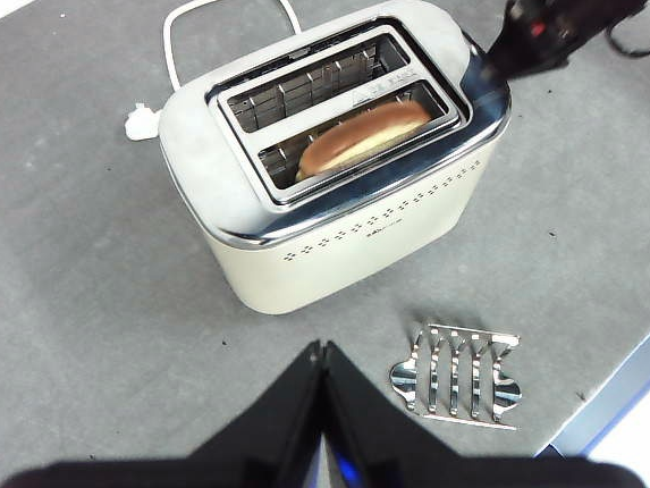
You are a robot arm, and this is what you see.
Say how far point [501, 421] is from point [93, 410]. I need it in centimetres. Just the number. 36.9
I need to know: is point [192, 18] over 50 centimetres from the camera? yes
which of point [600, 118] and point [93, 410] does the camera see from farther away point [600, 118]
